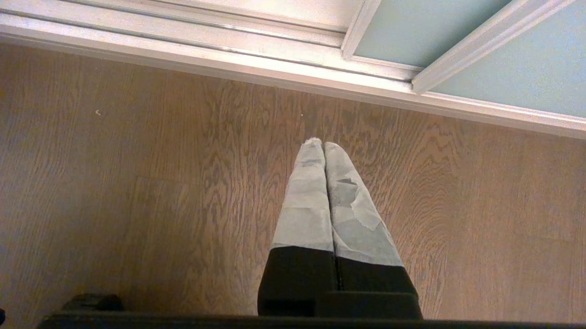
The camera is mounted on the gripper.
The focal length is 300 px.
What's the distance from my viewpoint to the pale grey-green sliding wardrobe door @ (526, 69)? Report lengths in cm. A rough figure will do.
~39 centimetres
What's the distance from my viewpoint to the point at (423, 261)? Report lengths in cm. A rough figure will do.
~63 centimetres
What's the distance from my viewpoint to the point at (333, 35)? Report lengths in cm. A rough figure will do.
~55 centimetres
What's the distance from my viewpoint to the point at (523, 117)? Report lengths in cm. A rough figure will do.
~56 centimetres
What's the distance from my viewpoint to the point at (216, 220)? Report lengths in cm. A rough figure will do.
~61 centimetres
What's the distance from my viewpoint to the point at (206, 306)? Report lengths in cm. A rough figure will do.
~60 centimetres
